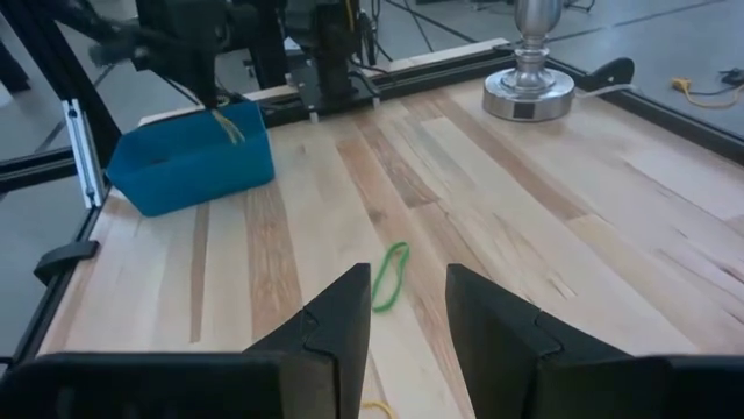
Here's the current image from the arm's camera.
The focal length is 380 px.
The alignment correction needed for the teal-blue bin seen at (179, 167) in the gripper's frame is 0.235 m left and 0.048 m down.
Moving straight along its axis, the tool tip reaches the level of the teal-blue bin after 0.327 m.
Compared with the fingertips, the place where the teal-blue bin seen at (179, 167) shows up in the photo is higher.
